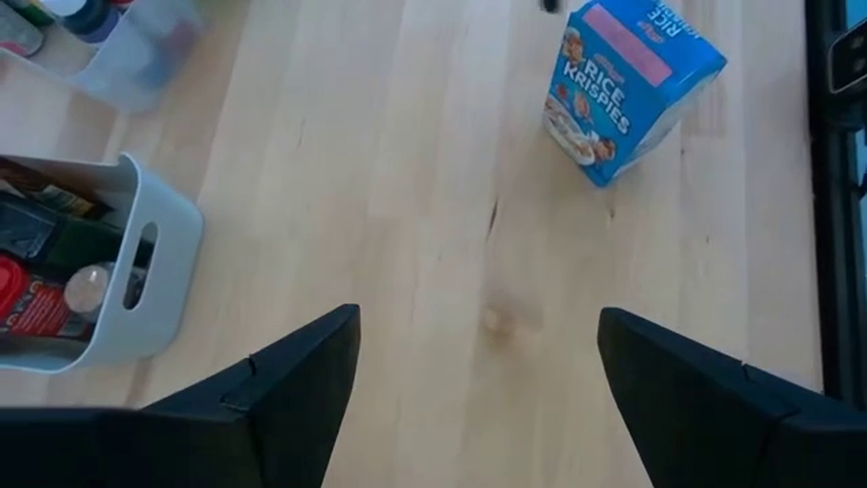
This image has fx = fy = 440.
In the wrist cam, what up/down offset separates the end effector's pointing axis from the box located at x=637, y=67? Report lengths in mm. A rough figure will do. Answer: Up 66 millimeters
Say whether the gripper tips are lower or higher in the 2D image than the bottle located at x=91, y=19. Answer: Lower
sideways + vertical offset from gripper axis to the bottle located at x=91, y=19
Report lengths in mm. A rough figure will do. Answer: Left 257 millimeters, then up 103 millimeters
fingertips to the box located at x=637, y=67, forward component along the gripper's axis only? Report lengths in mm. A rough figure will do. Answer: ~141 millimeters
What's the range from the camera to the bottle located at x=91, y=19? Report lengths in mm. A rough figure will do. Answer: ~309 millimeters
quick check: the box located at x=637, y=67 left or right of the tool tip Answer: Right
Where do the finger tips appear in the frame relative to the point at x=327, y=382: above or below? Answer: Above
